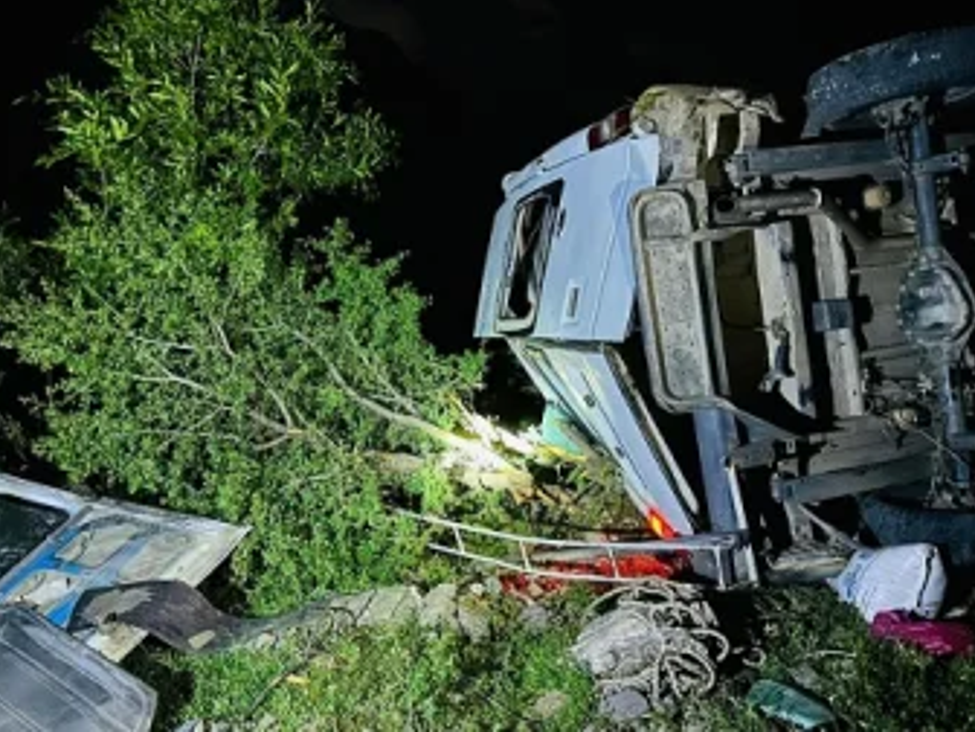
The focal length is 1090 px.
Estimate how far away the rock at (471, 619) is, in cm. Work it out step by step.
Edges: (473, 604), (473, 641)
Real size ~ 17.3 cm
Apparent size = 641 - 604 = 37 px
Distance from the camera = focal length * real size / apparent size = 1090 * 17.3 / 37 = 509.6 cm
